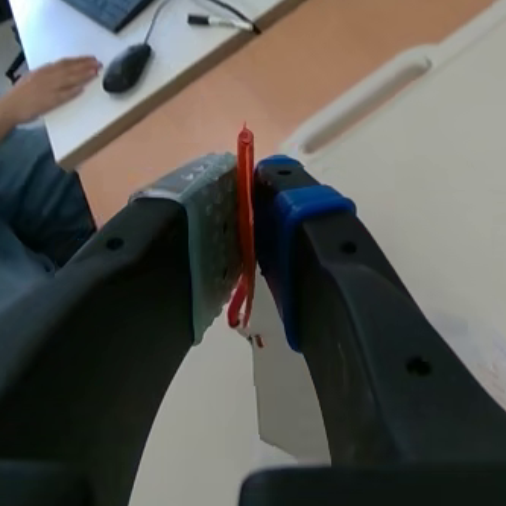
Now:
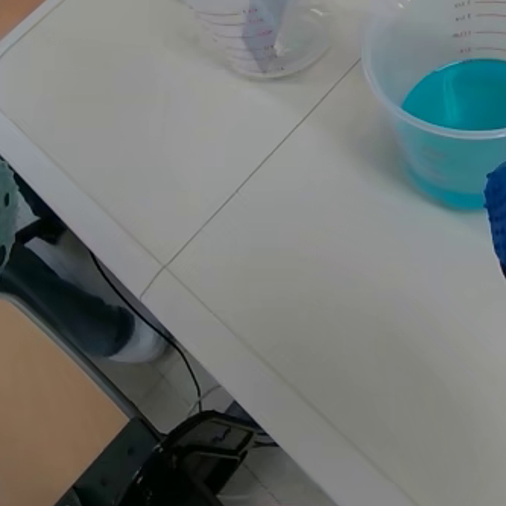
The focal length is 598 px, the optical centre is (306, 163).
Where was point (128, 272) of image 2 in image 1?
out of view
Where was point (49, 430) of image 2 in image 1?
out of view
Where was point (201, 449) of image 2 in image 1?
out of view
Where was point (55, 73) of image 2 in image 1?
hidden
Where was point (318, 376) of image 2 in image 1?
out of view
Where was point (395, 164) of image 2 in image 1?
out of view
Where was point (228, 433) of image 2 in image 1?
out of view
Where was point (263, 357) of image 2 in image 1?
out of view
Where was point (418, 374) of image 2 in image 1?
out of view
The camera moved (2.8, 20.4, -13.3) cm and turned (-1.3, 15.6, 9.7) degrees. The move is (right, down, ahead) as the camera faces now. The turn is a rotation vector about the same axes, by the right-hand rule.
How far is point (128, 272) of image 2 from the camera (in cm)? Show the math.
Match in image 1: out of view, so can't triangulate
Depth by eye ≈ 33.5 cm
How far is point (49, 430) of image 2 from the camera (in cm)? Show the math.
Match in image 1: out of view, so can't triangulate
Depth by eye ≈ 52.7 cm
